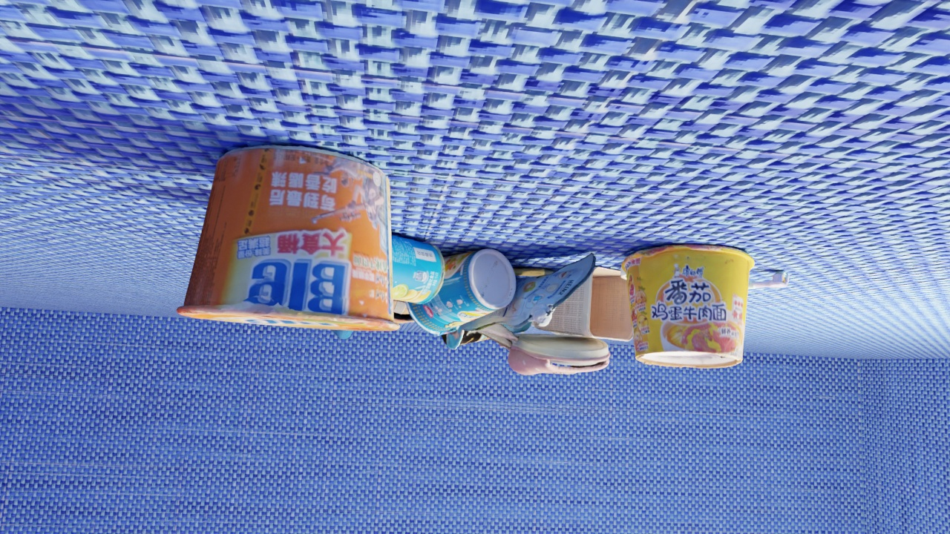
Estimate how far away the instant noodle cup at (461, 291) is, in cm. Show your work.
Edge pixels: (409, 313), (512, 265)
Physical size parallel to the image plane ≈ 13.3 cm
Apparent size = sqrt((512 - 409)^2 + (313 - 265)^2) = 114 px
Focal length ≈ 680 px
Depth = focal length * physical size / apparent size = 680 * 13.3 / 114 = 79.3 cm
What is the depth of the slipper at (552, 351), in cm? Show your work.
Edge pixels: (507, 355), (609, 355)
Physical size parallel to the image plane ≈ 14.5 cm
Apparent size = 609 - 507 = 102 px
Depth = focal length * physical size / apparent size = 680 * 14.5 / 102 = 96.7 cm
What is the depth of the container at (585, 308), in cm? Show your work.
Edge pixels: (539, 328), (632, 328)
Physical size parallel to the image plane ≈ 12.4 cm
Apparent size = 632 - 539 = 93 px
Depth = focal length * physical size / apparent size = 680 * 12.4 / 93 = 90.7 cm
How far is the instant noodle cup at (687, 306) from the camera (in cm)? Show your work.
Edge pixels: (621, 267), (753, 267)
Physical size parallel to the image plane ≈ 14.2 cm
Apparent size = 753 - 621 = 132 px
Depth = focal length * physical size / apparent size = 680 * 14.2 / 132 = 73.2 cm
